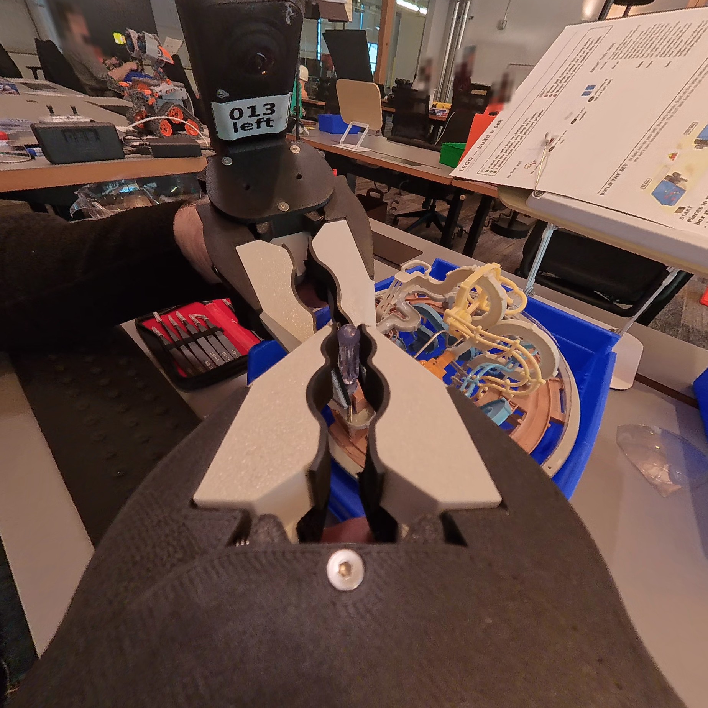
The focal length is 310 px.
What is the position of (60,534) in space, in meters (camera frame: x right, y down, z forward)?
(-0.215, 0.132, 0.220)

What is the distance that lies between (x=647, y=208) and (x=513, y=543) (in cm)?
44.3

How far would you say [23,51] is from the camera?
4.21 meters

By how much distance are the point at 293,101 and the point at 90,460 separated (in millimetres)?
3400

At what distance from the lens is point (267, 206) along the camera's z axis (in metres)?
0.17

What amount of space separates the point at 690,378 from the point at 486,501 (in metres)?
0.57

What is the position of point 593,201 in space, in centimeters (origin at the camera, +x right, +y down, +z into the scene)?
(27.4, -17.5, 36.2)

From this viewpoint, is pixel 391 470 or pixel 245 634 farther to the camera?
pixel 391 470

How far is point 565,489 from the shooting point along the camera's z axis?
0.18m

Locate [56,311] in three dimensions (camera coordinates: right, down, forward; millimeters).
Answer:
(-286, -40, 291)

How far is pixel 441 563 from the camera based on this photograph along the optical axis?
5.0 cm

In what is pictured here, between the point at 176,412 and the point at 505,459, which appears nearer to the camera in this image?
the point at 505,459

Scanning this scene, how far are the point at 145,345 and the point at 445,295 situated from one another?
35.5 centimetres

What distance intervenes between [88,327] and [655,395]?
0.67 metres

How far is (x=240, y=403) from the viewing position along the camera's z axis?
8.7cm

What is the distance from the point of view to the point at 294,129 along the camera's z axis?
2.29 m

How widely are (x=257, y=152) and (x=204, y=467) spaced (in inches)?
7.16

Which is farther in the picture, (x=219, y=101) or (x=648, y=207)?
(x=648, y=207)

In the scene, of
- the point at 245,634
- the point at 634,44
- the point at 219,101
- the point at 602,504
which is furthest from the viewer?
the point at 634,44

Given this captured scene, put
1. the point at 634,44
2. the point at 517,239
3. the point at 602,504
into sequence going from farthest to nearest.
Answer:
the point at 517,239 → the point at 634,44 → the point at 602,504

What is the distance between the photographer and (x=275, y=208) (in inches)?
6.70

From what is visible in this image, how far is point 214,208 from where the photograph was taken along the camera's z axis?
170mm

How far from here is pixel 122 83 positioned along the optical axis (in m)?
0.78
